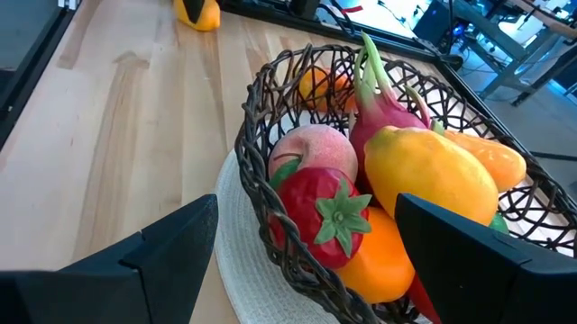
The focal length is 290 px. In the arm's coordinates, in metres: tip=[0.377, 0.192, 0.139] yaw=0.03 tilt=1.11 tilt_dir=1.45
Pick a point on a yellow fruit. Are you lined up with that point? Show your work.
Yellow fruit: pixel (417, 165)
Going straight down, the gripper lands at: (243, 316)
Error right in the image ≈ 0.095 m
Error up in the image ≈ 0.077 m
Image right, in the arm's axes = (cos(yaw), sin(yaw)) = (cos(0.03), sin(0.03)) = (1.000, 0.030)
Image up, in the arm's axes = (-sin(yaw), cos(yaw)) = (-0.030, 1.000)
Move = error right * image right + error up * image up = 0.095 * (1.000, 0.030) + 0.077 * (-0.030, 1.000) = (0.093, 0.080) m
New position = tip + move = (0.377, 0.192) + (0.093, 0.080) = (0.470, 0.272) m
Distance to move = sqrt(0.093^2 + 0.080^2) = 0.123 m
Lined up (within 0.02 m)? 0.123 >= 0.02, so no
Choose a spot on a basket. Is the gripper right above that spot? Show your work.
Basket: pixel (305, 274)
Going straight down, the gripper lands at: (243, 316)
Error right in the image ≈ 0.020 m
Error up in the image ≈ 0.005 m
Image right, in the arm's axes = (cos(yaw), sin(yaw)) = (cos(0.03), sin(0.03)) = (1.000, 0.030)
Image up, in the arm's axes = (-sin(yaw), cos(yaw)) = (-0.030, 1.000)
Move = error right * image right + error up * image up = 0.020 * (1.000, 0.030) + 0.005 * (-0.030, 1.000) = (0.020, 0.006) m
New position = tip + move = (0.377, 0.192) + (0.020, 0.006) = (0.397, 0.198) m
Distance to move = sqrt(0.020^2 + 0.006^2) = 0.021 m
Lined up (within 0.02 m)? 0.021 >= 0.02, so no
